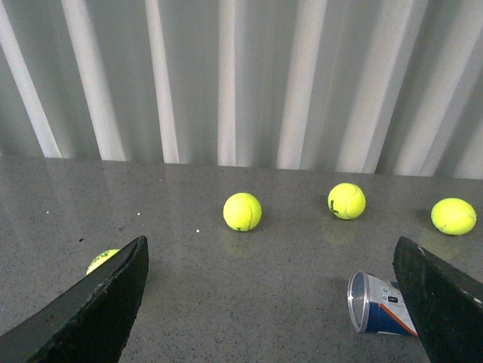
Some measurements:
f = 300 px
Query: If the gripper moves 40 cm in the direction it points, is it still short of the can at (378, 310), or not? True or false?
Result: false
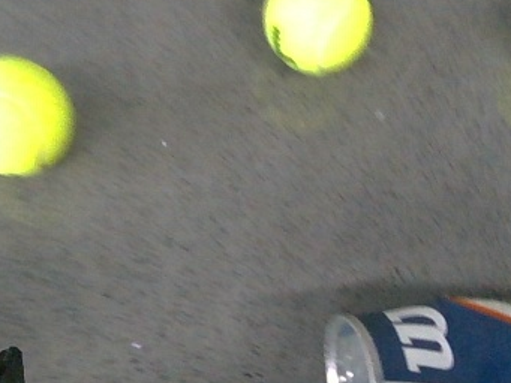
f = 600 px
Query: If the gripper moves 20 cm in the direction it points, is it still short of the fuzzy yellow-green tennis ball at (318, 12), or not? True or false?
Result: true
